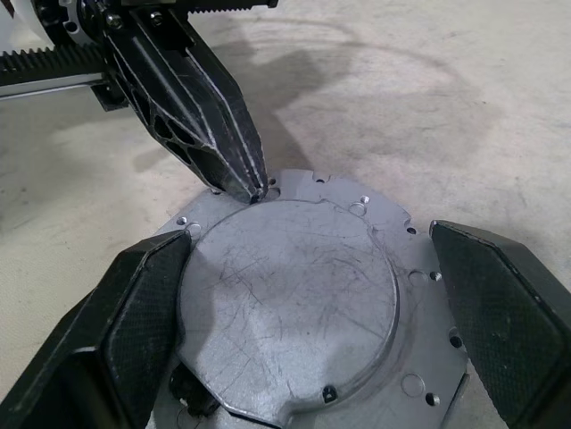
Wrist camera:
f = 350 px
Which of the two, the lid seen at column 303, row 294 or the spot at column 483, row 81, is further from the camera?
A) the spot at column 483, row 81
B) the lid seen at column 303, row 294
A

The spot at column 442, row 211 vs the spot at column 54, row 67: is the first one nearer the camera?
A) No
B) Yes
A

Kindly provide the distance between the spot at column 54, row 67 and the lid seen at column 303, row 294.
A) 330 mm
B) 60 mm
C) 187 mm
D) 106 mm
D

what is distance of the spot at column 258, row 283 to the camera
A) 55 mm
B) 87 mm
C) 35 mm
B

